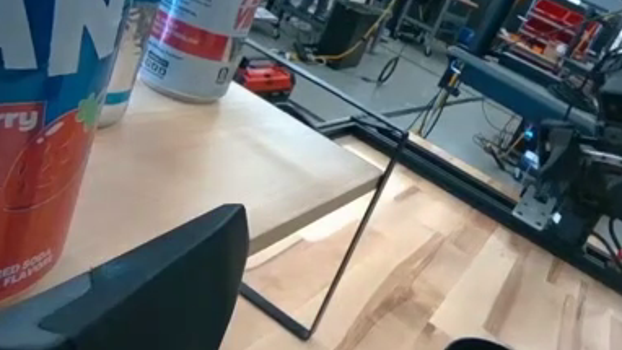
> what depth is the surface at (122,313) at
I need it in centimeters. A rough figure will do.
7 centimeters
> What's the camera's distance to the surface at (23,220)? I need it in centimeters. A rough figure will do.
15 centimeters
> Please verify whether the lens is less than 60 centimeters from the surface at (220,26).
Yes
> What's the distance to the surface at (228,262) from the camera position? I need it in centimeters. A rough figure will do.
10 centimeters
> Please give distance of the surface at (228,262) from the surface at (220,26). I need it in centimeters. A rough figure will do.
24 centimeters
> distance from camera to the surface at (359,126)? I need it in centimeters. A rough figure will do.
86 centimeters
